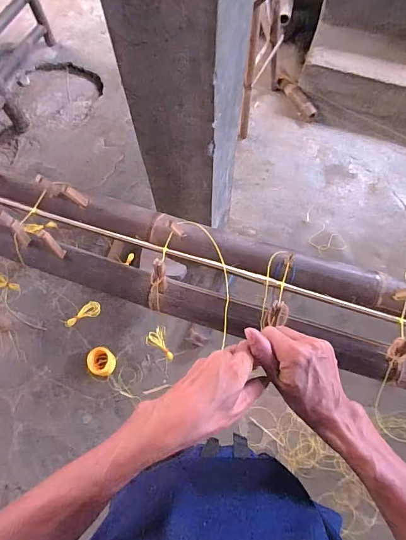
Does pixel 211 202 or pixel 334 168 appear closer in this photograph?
pixel 211 202

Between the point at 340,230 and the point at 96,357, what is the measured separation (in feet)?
3.804

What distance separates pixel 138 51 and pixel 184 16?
0.430 feet

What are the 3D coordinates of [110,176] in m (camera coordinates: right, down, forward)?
(-0.449, -0.452, 1.705)

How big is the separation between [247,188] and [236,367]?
4.663 feet

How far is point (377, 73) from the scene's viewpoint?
1680 mm

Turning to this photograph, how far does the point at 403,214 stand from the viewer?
163.6cm

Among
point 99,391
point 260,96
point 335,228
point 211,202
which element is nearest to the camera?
point 211,202

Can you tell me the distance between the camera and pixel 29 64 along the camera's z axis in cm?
192.0

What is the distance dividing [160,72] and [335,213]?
1146mm

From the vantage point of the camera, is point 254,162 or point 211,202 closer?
point 211,202

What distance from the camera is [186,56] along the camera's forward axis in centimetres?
64.6

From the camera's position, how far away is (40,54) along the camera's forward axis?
1.955 metres

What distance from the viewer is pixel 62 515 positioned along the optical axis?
1.013 feet

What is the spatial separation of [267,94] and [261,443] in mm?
1660

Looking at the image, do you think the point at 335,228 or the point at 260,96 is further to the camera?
the point at 260,96

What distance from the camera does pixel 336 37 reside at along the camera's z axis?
64.53 inches

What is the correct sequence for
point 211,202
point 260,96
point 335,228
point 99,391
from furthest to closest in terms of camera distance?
point 260,96 > point 335,228 > point 99,391 > point 211,202

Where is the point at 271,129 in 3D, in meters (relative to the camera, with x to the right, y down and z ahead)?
(0.344, -0.708, 1.776)

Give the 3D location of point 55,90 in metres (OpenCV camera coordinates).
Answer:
(-0.804, -0.982, 1.928)

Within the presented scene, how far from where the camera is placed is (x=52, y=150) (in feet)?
5.771

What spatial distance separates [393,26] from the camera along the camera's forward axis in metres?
1.661

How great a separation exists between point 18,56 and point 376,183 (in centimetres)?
195.5
